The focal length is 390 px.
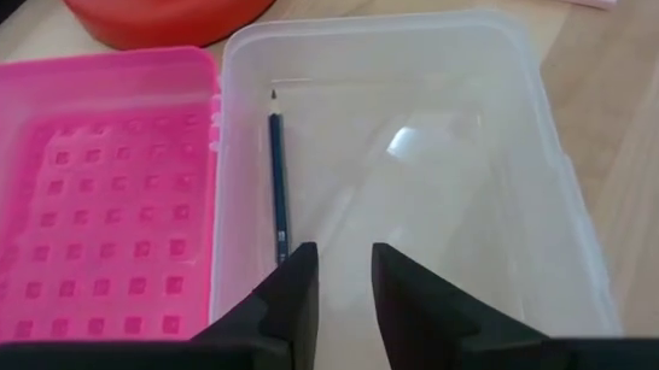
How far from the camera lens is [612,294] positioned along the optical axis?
0.162 metres

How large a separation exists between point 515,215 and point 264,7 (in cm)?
17.4

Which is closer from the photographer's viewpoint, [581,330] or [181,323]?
[581,330]

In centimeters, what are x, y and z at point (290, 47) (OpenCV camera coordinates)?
(-1.8, -6.4, 18.1)

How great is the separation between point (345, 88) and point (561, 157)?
10.2cm

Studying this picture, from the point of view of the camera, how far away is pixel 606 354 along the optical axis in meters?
0.036

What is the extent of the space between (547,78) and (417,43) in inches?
2.86

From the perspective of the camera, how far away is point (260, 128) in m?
0.190

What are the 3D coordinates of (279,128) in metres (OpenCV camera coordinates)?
(-0.025, -0.028, 0.190)

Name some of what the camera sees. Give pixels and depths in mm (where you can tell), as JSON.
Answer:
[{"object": "thin dark pencil", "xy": [278, 189], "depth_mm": 179}, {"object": "clear box", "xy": [406, 180]}]

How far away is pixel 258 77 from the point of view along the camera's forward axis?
189 mm

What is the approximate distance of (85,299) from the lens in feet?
0.550

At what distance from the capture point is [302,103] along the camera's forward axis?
19.8 centimetres

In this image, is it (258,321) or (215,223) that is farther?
(215,223)

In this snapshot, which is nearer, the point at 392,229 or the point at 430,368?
the point at 430,368

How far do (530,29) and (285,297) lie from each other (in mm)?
211

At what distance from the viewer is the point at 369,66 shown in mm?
196

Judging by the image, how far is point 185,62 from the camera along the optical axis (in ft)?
0.612
